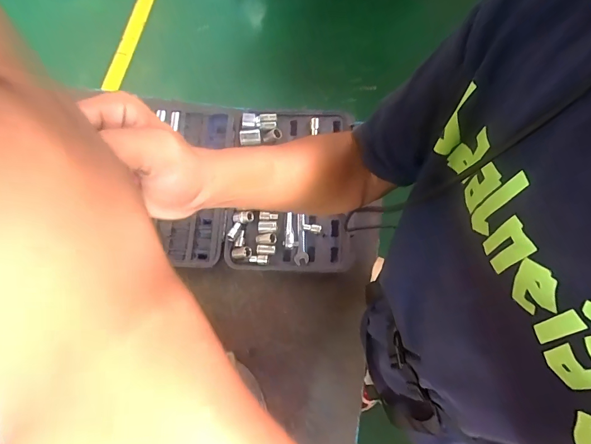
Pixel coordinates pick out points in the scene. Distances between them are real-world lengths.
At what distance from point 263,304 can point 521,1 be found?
2.131ft

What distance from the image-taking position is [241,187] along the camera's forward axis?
284mm

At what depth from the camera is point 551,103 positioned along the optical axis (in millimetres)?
203

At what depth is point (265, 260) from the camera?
709 mm

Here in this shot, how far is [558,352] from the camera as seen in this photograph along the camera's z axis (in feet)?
0.712

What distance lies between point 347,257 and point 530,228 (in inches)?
19.60

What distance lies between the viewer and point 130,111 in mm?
217

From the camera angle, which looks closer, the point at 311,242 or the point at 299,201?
the point at 299,201

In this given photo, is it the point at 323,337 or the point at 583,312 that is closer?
the point at 583,312

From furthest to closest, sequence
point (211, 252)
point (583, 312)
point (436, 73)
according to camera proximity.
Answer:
point (211, 252)
point (436, 73)
point (583, 312)

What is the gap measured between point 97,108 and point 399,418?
54.0 cm

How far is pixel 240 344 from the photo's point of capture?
732 millimetres

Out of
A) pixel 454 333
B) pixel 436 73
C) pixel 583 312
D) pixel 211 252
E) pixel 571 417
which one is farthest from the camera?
pixel 211 252

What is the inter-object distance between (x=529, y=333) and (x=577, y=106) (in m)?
0.151

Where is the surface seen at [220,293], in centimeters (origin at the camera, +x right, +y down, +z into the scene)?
(-16.1, 15.3, 73.4)

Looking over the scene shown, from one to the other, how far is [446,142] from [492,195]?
0.205 ft

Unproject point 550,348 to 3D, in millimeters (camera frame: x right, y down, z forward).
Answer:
(167, 82, 223)

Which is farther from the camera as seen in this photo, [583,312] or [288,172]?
[288,172]

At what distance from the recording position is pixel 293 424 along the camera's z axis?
0.635 m

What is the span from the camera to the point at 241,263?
727mm

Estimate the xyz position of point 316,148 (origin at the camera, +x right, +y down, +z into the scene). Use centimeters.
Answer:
(2.1, -7.3, 34.2)

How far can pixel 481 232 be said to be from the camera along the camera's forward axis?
266 mm

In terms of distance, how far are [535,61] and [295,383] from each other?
2.053 feet
